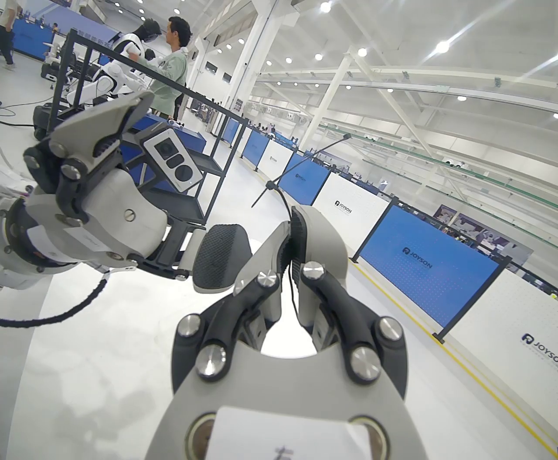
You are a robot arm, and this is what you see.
* **range to the spot at (97, 361):** 0.9 ft
* **distance camera to the spot at (332, 42):** 19.0 ft
* **the spot at (495, 135) depth:** 15.8 ft
* **distance the spot at (495, 135) to the spot at (451, 290):** 16.7 ft
* **the spot at (506, 208) z-depth:** 16.1 ft
* **camera depth of the spot at (107, 388):** 0.9 ft
* **the spot at (451, 290) distance from viewpoint:** 7.7 ft
* **the spot at (436, 125) depth:** 18.3 ft
